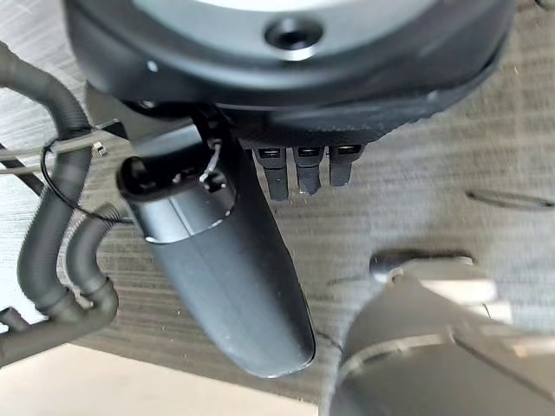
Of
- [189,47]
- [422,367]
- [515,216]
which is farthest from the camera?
[515,216]

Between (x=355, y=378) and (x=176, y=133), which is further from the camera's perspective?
(x=355, y=378)

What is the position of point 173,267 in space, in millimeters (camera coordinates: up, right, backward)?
(-14, -28, -73)

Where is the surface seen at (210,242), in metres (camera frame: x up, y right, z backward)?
(-0.007, -0.018, -0.070)

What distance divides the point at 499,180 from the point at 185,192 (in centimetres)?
63.1

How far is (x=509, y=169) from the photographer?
496 mm

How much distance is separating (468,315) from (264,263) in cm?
15.5

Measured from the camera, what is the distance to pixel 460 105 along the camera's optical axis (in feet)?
1.69

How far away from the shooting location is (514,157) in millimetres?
492

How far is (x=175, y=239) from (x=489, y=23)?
7.8cm

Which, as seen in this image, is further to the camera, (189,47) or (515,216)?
(515,216)

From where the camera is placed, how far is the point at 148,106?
0.06 m

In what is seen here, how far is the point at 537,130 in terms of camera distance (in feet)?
1.56

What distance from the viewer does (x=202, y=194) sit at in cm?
6.4

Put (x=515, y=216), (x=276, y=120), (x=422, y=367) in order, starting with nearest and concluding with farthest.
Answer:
(x=276, y=120) < (x=422, y=367) < (x=515, y=216)

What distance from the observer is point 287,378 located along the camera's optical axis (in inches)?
27.49

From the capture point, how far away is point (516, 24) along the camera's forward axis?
472 mm

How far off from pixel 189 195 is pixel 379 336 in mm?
154

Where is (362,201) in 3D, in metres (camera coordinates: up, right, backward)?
(0.034, 0.193, -0.592)

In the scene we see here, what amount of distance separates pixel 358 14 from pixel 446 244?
0.61 meters

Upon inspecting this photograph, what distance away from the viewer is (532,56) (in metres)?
0.47

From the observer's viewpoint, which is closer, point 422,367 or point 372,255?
point 422,367

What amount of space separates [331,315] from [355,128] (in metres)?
0.64
